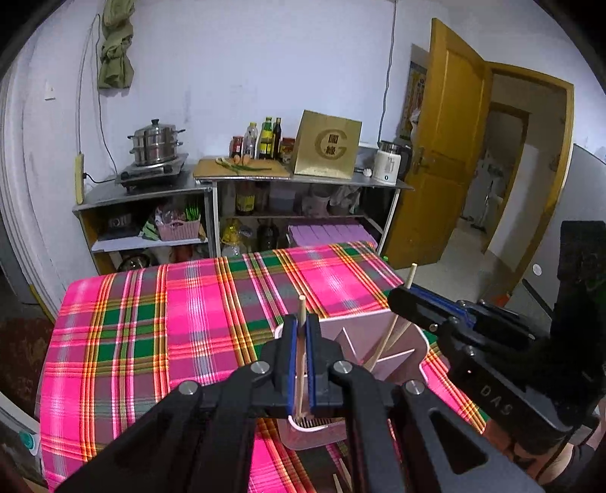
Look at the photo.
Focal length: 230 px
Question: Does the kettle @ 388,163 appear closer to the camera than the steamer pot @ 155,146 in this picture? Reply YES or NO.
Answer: NO.

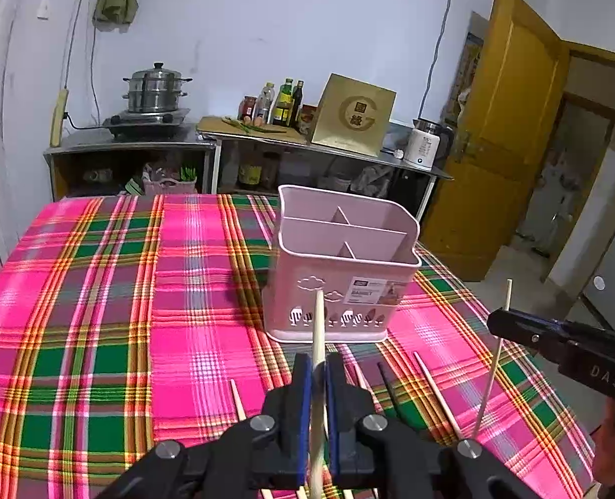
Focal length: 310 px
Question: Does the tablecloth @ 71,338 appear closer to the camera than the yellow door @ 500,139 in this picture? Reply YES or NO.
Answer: YES.

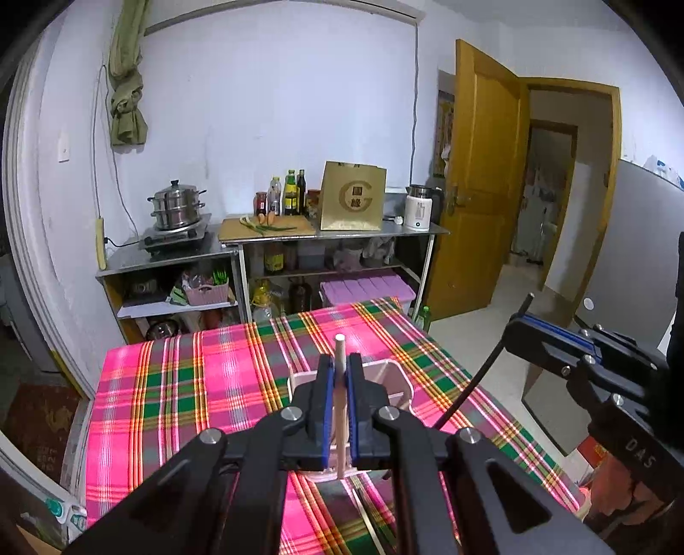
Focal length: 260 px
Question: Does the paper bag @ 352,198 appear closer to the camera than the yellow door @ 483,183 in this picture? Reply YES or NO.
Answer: YES.

